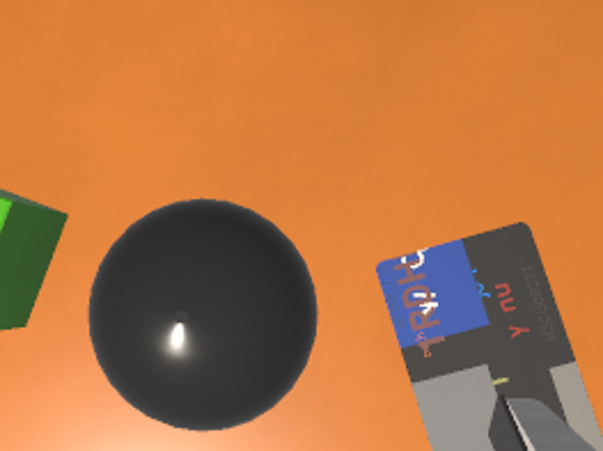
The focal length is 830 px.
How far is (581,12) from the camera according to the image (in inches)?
11.76

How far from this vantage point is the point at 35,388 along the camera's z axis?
29.9cm

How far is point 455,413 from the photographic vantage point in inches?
11.46

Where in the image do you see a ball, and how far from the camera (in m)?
(202, 314), 0.226 m

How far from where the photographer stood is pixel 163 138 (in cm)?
30.3

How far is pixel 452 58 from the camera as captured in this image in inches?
11.81

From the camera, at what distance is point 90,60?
0.306m

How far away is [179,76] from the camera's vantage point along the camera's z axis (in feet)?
0.999

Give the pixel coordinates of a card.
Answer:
[480,349]

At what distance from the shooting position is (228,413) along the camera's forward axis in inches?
9.42
